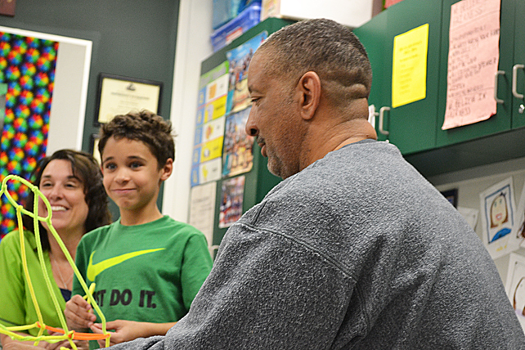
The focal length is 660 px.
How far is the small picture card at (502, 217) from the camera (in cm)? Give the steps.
Edges: (494, 184), (503, 255)
True span ≈ 23.3 cm
Apparent span = sqrt((503 - 494)^2 + (255 - 184)^2) = 72 px
Distance = focal length * true span / apparent span = 660 * 23.3 / 72 = 213.6 cm
